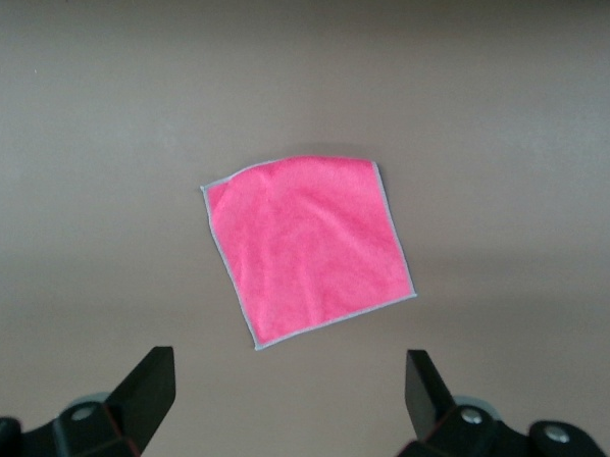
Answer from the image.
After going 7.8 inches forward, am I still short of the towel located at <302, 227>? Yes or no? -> Yes.
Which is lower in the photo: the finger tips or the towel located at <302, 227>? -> The finger tips.
